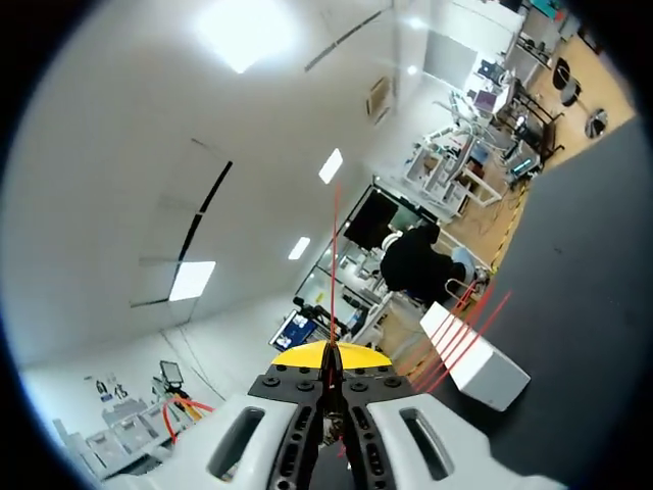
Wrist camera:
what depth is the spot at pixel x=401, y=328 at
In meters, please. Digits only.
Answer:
3.27
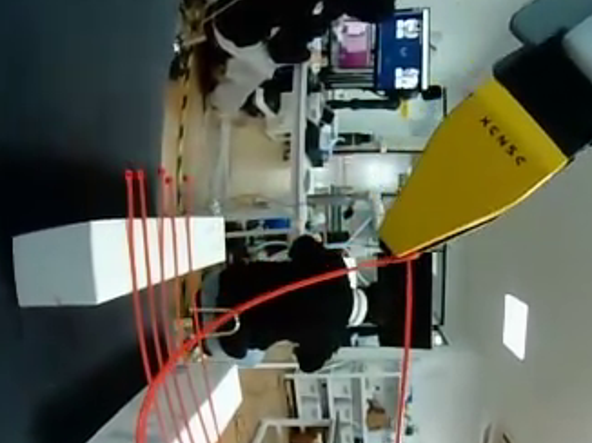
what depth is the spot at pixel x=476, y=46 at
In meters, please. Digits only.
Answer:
4.14
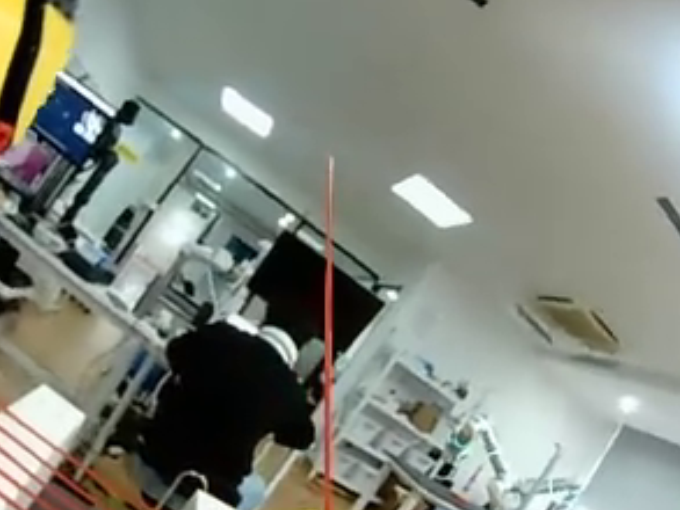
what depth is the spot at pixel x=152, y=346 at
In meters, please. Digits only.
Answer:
1.82
